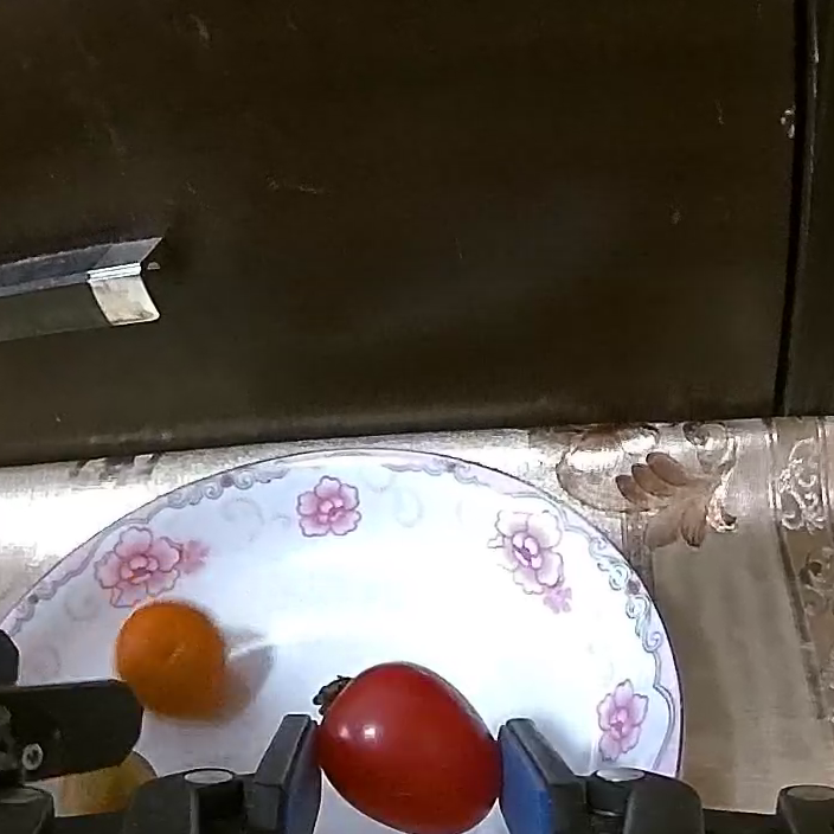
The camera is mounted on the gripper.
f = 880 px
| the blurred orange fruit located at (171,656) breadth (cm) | 3.1 |
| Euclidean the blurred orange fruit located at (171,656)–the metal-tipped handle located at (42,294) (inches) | 4.6 |
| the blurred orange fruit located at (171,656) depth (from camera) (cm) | 22.2 |
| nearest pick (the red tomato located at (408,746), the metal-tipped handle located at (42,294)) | red tomato |
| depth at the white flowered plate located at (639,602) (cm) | 19.3 |
